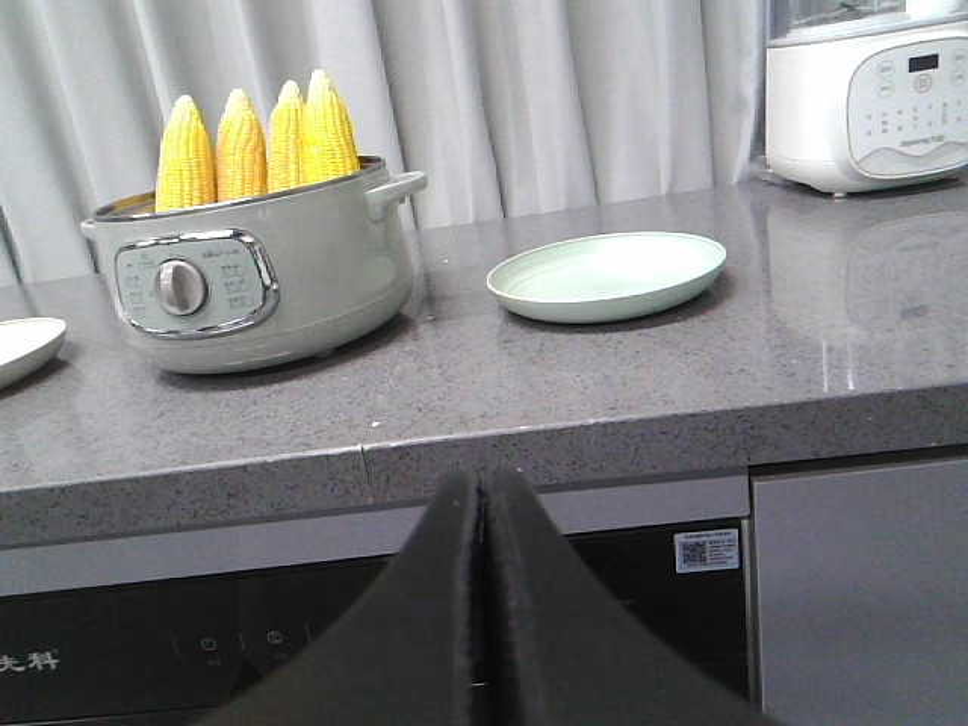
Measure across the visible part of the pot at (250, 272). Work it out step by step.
Real span ≈ 22.6 cm
Opposite edges: (112, 295), (405, 247)
Apparent span = sqrt((405 - 112)^2 + (295 - 247)^2) = 297 px
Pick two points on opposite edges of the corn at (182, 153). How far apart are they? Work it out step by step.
Real span ≈ 4.1 cm
Opposite edges: (161, 153), (210, 153)
Apparent span = 210 - 161 = 49 px
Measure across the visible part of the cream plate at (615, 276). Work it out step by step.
Real span ≈ 18.8 cm
Opposite edges: (491, 289), (721, 266)
Apparent span = sqrt((721 - 491)^2 + (289 - 266)^2) = 231 px
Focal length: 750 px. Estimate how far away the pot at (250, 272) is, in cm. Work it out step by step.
Depth = focal length * real span / apparent span = 750 * 22.6 / 297 = 57.1 cm
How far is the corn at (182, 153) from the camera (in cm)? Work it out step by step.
Depth = focal length * real span / apparent span = 750 * 4.1 / 49 = 62.8 cm
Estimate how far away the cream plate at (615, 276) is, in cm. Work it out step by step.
Depth = focal length * real span / apparent span = 750 * 18.8 / 231 = 61.0 cm
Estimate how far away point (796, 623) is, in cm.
48.8
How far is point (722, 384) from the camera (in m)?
0.449
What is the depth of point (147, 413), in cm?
54.7
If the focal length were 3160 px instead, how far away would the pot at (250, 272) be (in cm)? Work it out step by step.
Depth = focal length * real span / apparent span = 3160 * 22.6 / 297 = 240.5 cm
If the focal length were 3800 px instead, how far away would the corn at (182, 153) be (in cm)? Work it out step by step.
Depth = focal length * real span / apparent span = 3800 * 4.1 / 49 = 318.0 cm
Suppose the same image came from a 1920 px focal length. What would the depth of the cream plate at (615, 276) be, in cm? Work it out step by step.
Depth = focal length * real span / apparent span = 1920 * 18.8 / 231 = 156.3 cm
